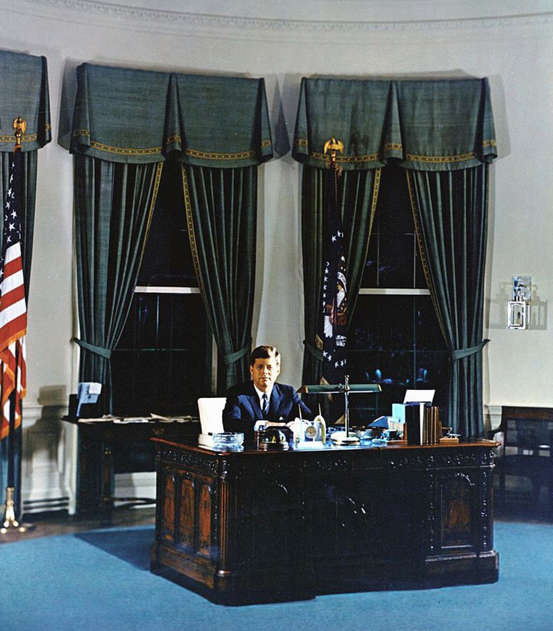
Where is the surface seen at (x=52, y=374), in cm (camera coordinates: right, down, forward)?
(-192, 51, 726)

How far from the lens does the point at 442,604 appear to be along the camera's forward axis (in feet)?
15.7

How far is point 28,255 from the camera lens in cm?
699

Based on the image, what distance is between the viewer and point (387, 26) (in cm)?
777

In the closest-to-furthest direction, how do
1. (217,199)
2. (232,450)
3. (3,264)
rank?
1. (232,450)
2. (3,264)
3. (217,199)

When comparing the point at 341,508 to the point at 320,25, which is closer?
the point at 341,508

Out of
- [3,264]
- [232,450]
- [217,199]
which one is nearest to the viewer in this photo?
[232,450]

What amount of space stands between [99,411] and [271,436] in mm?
2352

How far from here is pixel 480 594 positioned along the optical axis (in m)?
4.97

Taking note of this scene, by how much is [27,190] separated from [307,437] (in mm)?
3343

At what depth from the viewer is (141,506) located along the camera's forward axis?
23.9 ft

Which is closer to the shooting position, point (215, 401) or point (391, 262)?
point (215, 401)

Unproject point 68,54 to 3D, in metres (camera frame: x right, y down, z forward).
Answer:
(-1.75, -2.20, 7.14)

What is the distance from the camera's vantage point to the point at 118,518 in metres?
6.89

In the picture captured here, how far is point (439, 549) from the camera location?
5171 millimetres

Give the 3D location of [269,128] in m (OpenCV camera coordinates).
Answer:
(-0.06, -1.69, 7.65)

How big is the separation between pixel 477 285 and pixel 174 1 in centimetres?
371

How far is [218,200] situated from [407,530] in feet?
12.0

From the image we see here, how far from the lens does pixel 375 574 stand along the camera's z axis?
5085 millimetres

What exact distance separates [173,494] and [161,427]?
5.27ft

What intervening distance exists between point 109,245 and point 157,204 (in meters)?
0.61

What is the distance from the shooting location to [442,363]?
7968mm
